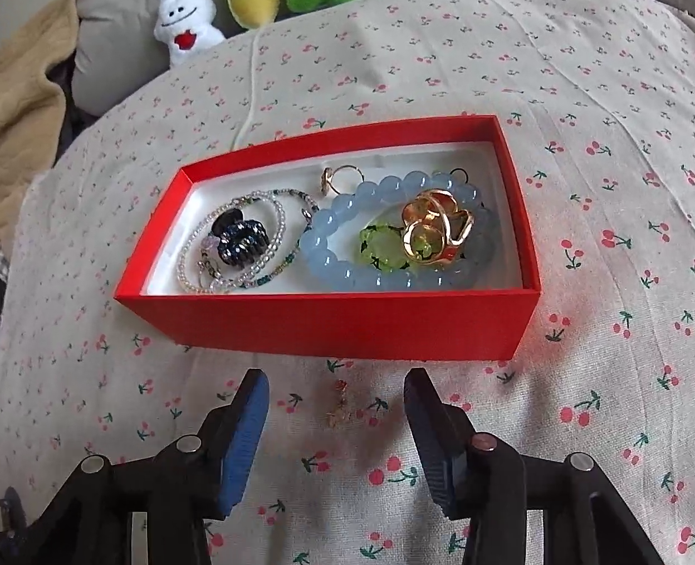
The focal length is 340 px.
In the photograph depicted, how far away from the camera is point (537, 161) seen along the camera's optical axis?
178 mm

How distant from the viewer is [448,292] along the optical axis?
0.09 meters

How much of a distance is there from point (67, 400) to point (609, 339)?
33.7 centimetres

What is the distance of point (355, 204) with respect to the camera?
146mm

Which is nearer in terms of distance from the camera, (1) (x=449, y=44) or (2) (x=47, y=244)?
(1) (x=449, y=44)

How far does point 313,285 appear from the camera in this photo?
0.446 ft

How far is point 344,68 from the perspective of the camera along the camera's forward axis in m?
0.28

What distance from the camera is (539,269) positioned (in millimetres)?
144

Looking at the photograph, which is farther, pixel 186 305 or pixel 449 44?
pixel 449 44

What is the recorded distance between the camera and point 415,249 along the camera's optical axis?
12.4 centimetres

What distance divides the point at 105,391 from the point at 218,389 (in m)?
0.09

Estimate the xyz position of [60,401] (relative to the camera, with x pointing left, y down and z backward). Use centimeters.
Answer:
(22.2, 9.1, -18.2)

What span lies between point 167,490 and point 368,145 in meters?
0.16

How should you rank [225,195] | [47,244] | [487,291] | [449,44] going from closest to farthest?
1. [487,291]
2. [225,195]
3. [449,44]
4. [47,244]

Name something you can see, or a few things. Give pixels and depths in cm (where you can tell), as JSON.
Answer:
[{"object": "blue bead bracelet", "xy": [349, 226]}, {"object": "gold earring", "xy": [338, 407], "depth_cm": 14.0}, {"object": "gold ring", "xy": [432, 232]}]

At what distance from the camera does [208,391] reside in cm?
16.0

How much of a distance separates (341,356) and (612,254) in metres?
0.14

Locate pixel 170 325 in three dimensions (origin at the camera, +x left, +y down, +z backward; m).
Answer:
(0.090, 0.022, -0.157)
